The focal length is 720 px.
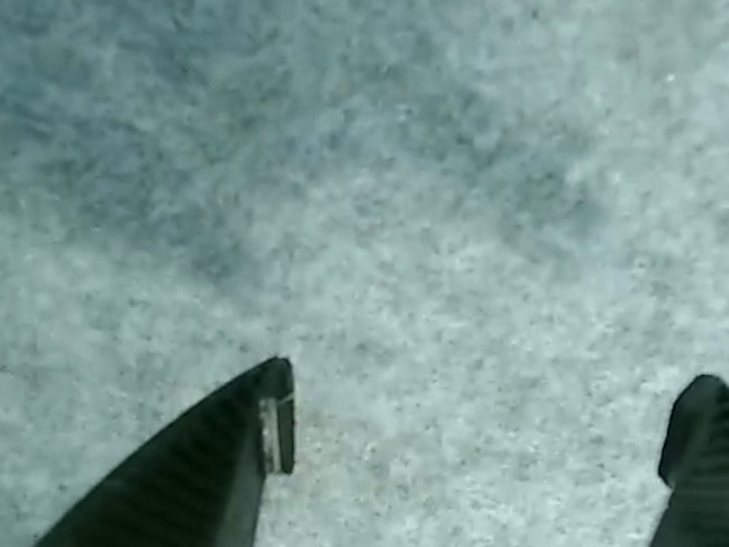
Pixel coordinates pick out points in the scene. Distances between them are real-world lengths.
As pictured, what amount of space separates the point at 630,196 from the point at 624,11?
3.3 centimetres

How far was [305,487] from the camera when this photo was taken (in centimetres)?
16.0

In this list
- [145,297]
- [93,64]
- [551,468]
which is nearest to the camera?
[93,64]

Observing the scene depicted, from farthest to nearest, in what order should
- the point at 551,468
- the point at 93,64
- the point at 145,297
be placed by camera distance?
the point at 551,468, the point at 145,297, the point at 93,64

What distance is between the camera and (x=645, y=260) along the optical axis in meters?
0.136

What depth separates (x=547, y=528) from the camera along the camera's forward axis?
16.7cm

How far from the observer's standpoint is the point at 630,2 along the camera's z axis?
0.114 m

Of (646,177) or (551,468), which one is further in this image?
(551,468)

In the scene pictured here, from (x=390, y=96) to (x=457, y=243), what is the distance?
0.100 feet

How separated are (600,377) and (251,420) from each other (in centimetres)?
7.7

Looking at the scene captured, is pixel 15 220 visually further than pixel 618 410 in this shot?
No

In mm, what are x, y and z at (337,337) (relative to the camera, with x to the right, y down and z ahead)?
(-5, 13, 142)

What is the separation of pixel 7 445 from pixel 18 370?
2.0cm

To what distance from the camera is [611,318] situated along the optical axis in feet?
0.465

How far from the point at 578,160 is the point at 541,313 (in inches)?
1.24

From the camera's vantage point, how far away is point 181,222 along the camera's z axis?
0.131 metres

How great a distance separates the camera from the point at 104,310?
139 millimetres

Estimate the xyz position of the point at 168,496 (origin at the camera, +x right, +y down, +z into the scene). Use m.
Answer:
(-0.024, 0.027, 0.089)

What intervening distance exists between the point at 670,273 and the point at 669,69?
0.039m

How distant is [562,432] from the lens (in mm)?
155

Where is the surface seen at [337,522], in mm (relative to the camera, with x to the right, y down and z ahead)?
(-6, 55, 164)

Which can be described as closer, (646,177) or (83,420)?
(646,177)

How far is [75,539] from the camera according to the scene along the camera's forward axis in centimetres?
8.0
